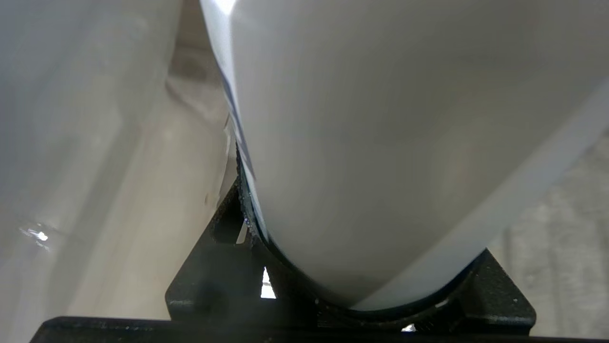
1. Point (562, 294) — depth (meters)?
0.418 m
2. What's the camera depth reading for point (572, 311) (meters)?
0.412 m
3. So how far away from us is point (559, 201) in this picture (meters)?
0.467 m
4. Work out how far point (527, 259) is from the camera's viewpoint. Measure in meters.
0.430 m
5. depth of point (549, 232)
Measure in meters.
0.449 m
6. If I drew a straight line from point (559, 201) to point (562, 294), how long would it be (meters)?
0.138 m
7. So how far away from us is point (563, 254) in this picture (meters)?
0.439 m
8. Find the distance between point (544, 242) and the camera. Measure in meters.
0.442 m
